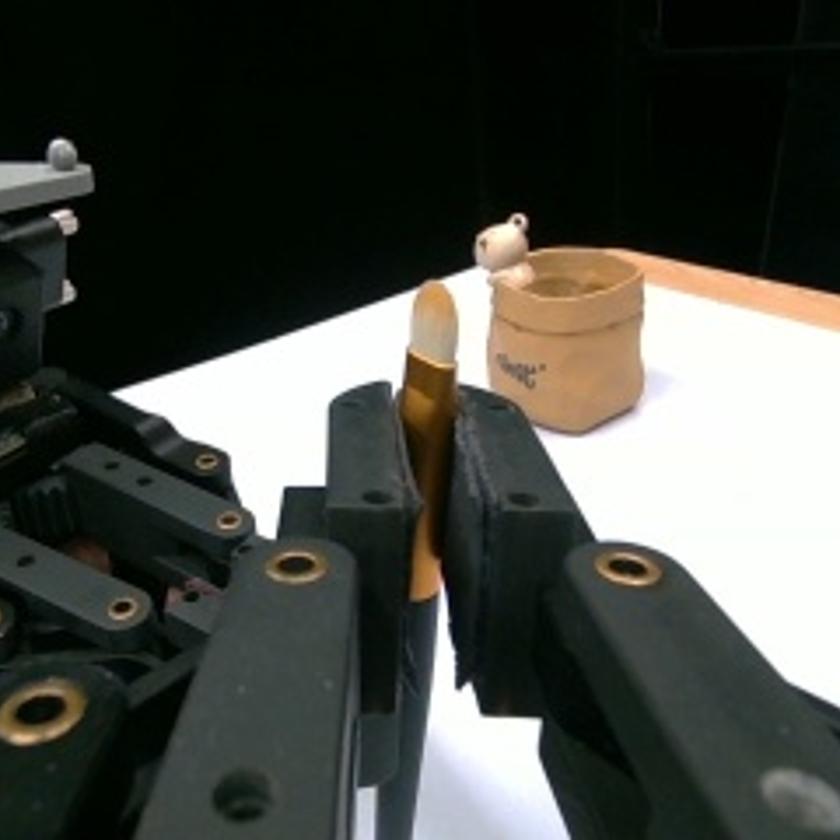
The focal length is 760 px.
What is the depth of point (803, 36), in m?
1.218
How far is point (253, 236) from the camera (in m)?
0.924
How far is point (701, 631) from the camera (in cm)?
6.2
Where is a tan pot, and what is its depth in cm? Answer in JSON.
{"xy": [568, 320], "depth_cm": 37.2}
